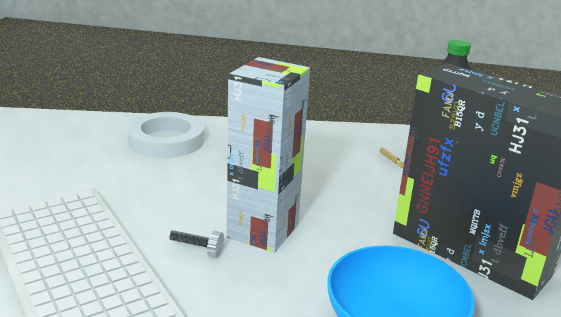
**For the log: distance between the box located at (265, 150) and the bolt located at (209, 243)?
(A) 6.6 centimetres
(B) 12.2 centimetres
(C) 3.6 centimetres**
B

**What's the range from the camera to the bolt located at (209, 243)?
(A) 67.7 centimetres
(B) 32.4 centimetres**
A

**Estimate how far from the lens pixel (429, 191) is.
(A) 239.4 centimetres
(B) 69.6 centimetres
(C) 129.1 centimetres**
B

